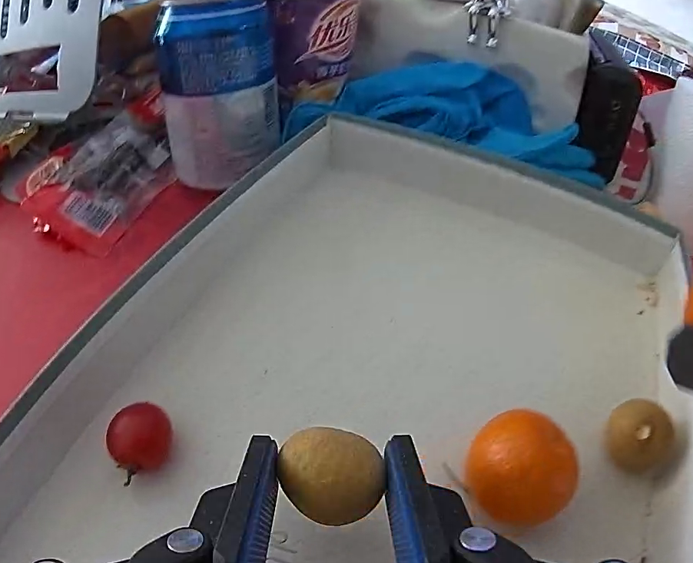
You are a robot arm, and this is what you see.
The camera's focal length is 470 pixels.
How long would a straight line from the can near (218, 93) to the white tray near (418, 239) be (cm)?

Approx. 12.1 centimetres

Tell me the distance from the camera to the yellow-green kiwi near (331, 475). I need it in cm.

Approx. 10.0 centimetres

What depth does the camera see the point at (369, 542) at (cm)?

Approx. 12.3 centimetres

